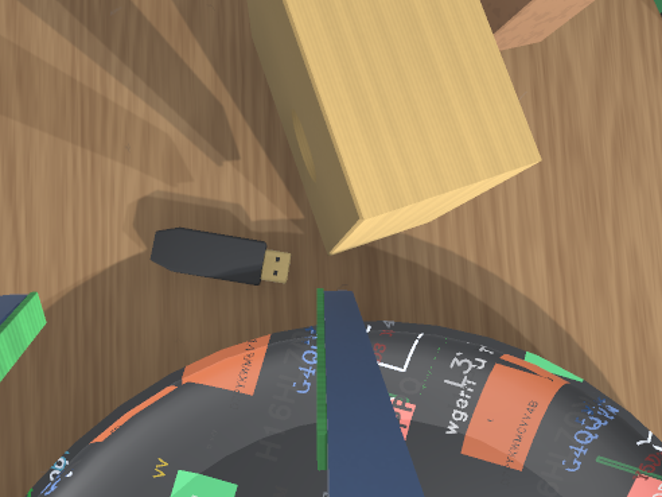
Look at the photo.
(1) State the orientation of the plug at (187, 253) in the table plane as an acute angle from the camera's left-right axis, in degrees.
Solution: 9°.
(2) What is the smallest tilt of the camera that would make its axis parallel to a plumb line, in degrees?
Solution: 7°.
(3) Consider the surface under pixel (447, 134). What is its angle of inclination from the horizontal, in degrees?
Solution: 0°.
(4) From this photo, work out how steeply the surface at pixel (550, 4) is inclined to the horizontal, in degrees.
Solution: 90°.
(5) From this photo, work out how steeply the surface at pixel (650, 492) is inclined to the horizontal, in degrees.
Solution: 28°.
